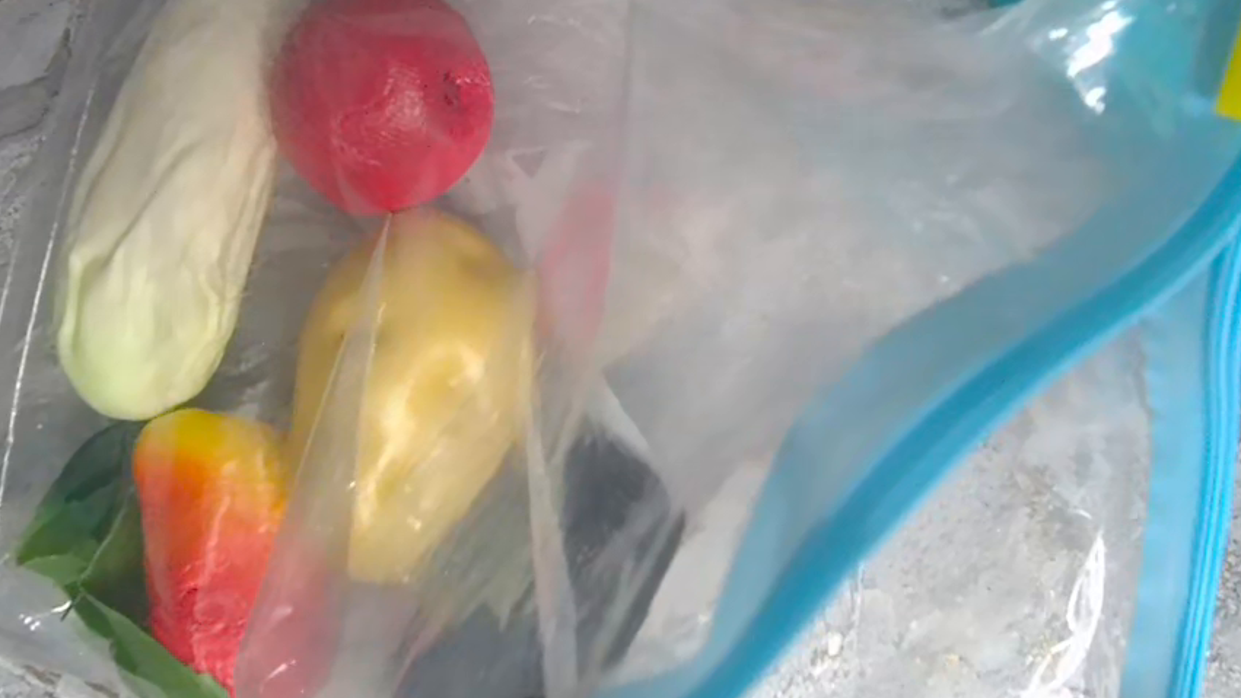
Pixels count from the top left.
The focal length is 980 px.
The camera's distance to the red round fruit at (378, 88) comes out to 26.5 centimetres.
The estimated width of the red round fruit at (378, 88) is 6.0 centimetres.
